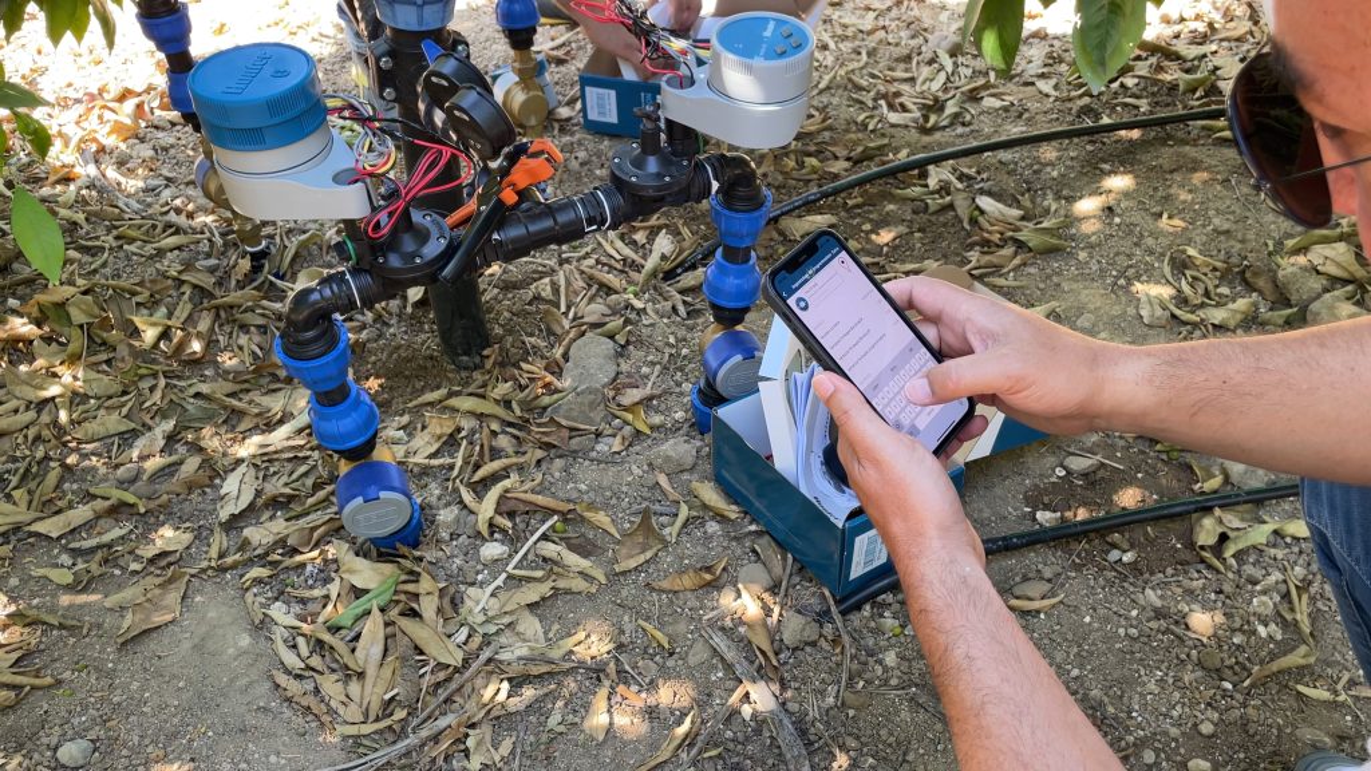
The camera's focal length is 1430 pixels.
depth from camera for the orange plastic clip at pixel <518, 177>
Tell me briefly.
Close to 977 mm.
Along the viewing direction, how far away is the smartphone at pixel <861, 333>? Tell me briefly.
Looks like 946 mm.
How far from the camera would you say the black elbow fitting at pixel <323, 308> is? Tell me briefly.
Estimated at 978 mm.
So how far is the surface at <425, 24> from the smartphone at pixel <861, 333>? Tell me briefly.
Best guess: 389 mm.
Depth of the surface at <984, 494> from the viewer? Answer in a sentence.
It's about 1169 mm away.
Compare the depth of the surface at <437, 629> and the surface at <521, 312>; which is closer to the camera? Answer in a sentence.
I'd say the surface at <437, 629>.
